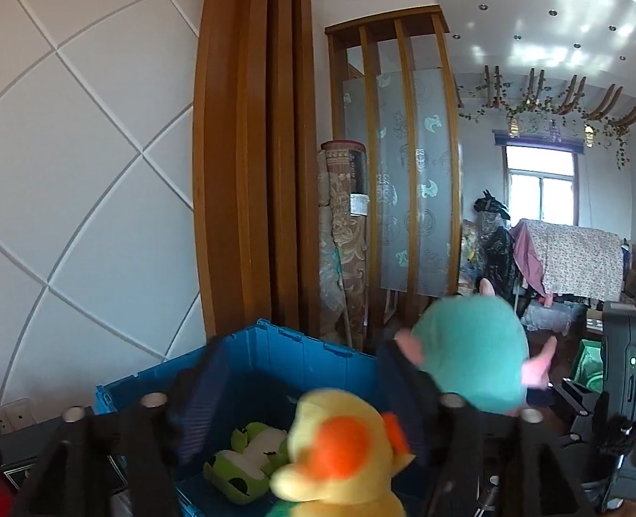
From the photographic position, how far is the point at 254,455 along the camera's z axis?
468 mm

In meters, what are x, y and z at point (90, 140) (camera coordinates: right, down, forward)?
(-0.547, -0.297, 0.501)

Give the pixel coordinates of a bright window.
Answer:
[541,184]

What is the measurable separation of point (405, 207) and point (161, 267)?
113.8cm

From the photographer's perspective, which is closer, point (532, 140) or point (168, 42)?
point (168, 42)

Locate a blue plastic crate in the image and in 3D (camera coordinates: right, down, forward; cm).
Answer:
(301, 354), at (-3.1, 19.5, 56.5)

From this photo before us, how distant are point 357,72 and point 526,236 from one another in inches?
105.41

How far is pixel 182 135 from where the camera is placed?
726 millimetres

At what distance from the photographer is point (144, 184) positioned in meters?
0.653

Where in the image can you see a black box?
(18, 455)

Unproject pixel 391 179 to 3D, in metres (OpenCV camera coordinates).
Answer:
(0.380, -0.401, 1.417)

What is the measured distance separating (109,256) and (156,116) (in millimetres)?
402

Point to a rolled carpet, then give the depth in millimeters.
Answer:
(342, 241), 1242 millimeters

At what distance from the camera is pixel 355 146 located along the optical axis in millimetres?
1207

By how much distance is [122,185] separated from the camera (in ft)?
1.971

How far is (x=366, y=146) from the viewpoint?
1419 mm

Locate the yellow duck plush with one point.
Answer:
(340, 472)

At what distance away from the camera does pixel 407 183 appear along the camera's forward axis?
1.370m

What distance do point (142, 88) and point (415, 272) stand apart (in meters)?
1.374

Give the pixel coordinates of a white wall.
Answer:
(42, 174)

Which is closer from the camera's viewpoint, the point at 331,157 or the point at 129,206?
the point at 129,206

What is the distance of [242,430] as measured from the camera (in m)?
0.524

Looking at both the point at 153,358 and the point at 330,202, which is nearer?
the point at 153,358
